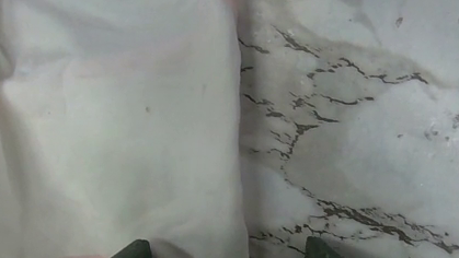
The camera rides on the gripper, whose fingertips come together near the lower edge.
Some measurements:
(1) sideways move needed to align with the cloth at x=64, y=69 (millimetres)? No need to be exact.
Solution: Left 58 mm
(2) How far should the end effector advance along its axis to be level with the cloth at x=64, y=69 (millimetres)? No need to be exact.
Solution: About 51 mm
